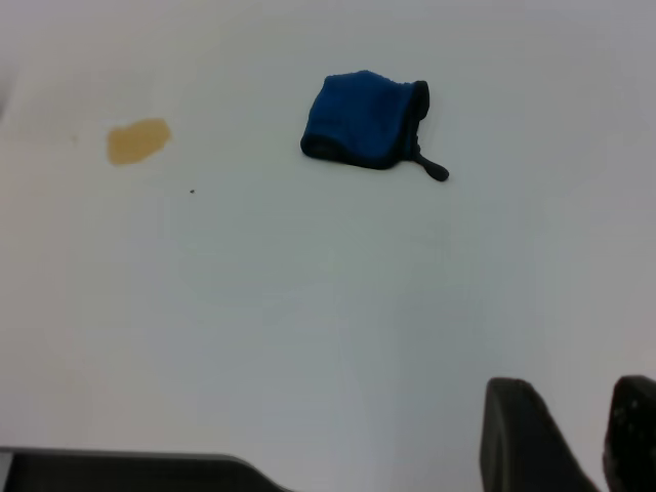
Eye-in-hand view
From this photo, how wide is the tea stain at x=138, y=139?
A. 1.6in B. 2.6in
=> B
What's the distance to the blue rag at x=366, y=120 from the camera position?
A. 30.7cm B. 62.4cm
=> B
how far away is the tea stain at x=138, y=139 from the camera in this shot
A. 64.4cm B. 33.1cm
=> A
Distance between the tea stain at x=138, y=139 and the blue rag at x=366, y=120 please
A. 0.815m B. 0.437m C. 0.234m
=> C
